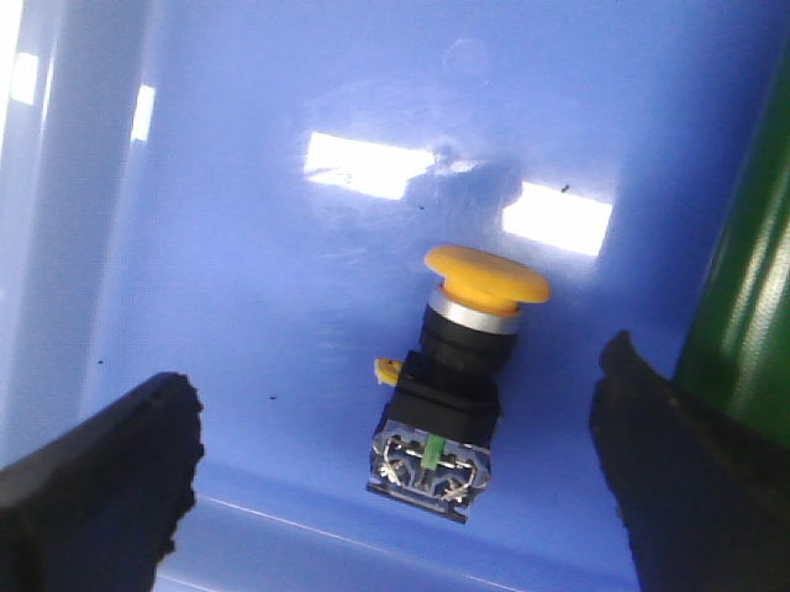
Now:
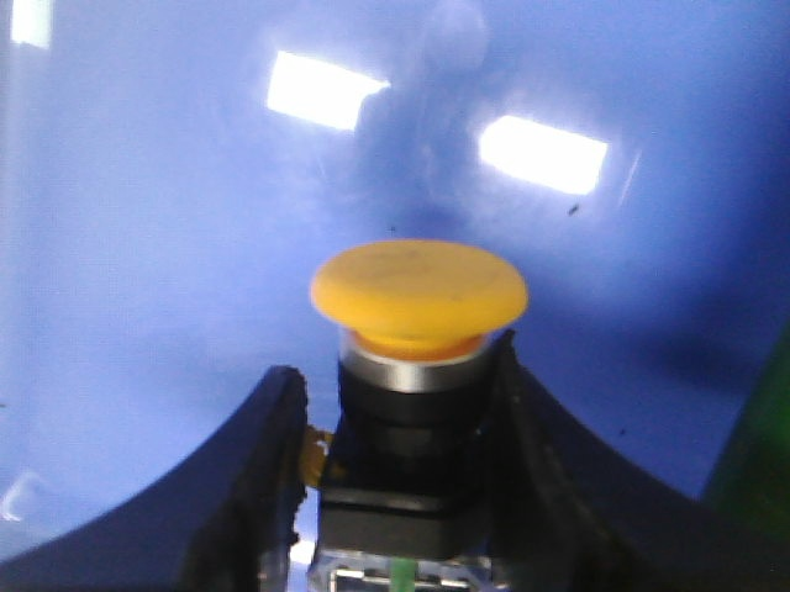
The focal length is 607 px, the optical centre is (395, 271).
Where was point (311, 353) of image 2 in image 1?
[350, 310]
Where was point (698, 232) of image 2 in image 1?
[651, 198]
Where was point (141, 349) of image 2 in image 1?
[215, 312]
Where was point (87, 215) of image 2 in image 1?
[178, 203]
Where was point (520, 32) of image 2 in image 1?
[505, 52]
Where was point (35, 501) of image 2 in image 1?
hidden
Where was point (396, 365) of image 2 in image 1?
moved
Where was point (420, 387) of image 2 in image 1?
moved
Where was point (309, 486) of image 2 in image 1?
on the gripper
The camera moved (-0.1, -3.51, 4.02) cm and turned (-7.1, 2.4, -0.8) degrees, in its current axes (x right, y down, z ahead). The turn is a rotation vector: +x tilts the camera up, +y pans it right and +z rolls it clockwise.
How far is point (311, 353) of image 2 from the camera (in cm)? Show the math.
Same point in image 1: (350, 310)
Lens distortion: small
Without the rotation = (350, 310) rotated by (7.1, -2.4, 0.8) degrees = (324, 234)
Parallax in y = 234 - 353 = -119 px
Pixels from centre = 234 - 271 = -37 px
Depth = (focal length · move down - pixels from centre · move ahead) / parallax = (607 · (-3.51) - (-37) · 4.02) / (-119) = (-2130.57 - (-148.74)) / (-119) = -1981.83 / (-119) = 16.7 cm
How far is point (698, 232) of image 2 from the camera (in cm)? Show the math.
Same point in image 1: (651, 198)
Lens distortion: small
Without the rotation = (651, 198) rotated by (7.1, -2.4, 0.8) degrees = (628, 126)
Parallax in y = 126 - 232 = -106 px
Pixels from centre = 126 - 271 = -145 px
Depth = (focal length · move down - pixels from centre · move ahead) / parallax = (607 · (-3.51) - (-145) · 4.02) / (-106) = (-2130.57 - (-582.9)) / (-106) = -1547.67 / (-106) = 14.6 cm
